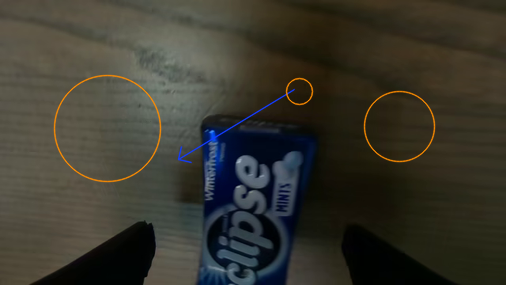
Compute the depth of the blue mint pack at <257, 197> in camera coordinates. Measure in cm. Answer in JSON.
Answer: {"value_cm": 8.4}
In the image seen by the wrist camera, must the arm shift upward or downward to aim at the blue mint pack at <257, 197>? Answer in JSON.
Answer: {"value": "up"}
